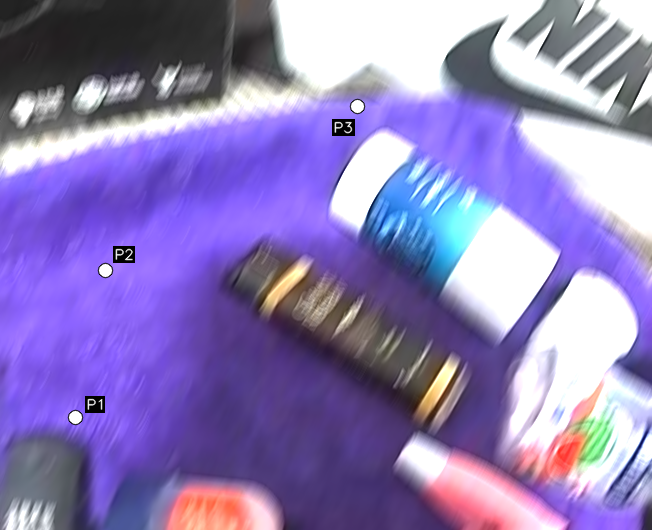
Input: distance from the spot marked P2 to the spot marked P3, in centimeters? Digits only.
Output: 11.4
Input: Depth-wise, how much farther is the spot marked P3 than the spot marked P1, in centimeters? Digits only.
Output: 7.8
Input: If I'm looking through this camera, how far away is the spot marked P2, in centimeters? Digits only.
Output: 16.8
